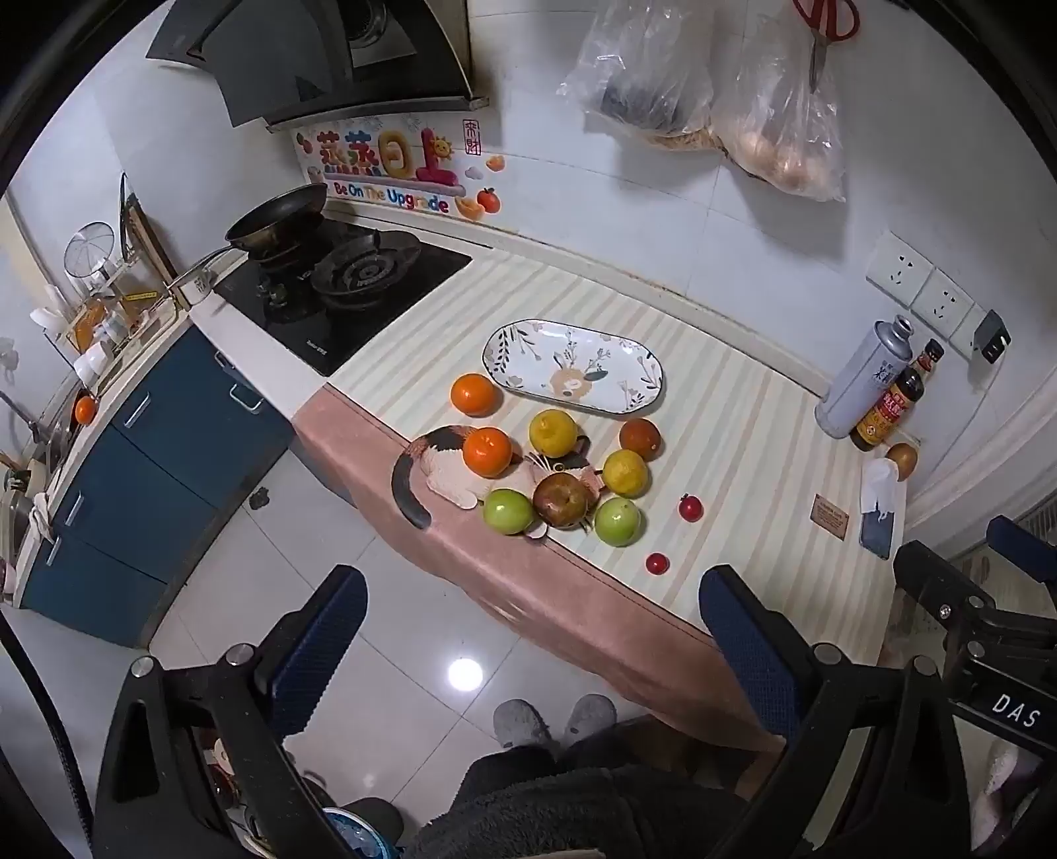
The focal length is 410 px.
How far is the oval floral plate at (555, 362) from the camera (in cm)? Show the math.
Real size ≈ 27.7 cm
Edge pixels: (484, 346), (662, 385)
Size in the image = √((662 - 484)² + (385 - 346)²) = 182 px
Distance = focal length · real size / size in the image = 410 · 27.7 / 182 = 62.4 cm
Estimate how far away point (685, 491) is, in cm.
51.1
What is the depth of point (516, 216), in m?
0.72
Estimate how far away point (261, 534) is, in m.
1.26
